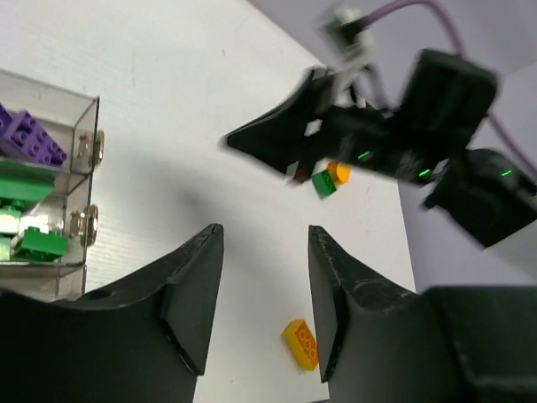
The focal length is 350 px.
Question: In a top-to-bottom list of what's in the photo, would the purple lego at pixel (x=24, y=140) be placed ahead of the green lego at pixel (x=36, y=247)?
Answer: yes

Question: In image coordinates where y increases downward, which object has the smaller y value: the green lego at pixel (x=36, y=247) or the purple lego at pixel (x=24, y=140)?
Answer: the purple lego

